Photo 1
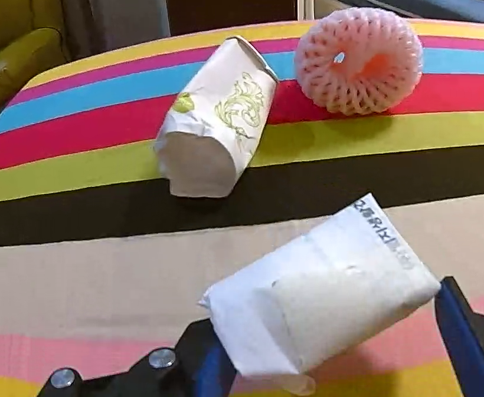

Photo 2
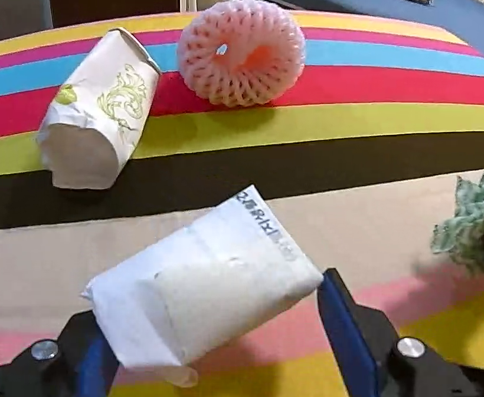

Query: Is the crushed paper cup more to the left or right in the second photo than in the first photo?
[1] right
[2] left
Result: [2] left
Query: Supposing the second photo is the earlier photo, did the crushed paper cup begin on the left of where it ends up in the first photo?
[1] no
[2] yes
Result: [2] yes
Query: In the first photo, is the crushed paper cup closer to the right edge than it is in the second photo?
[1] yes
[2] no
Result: [1] yes
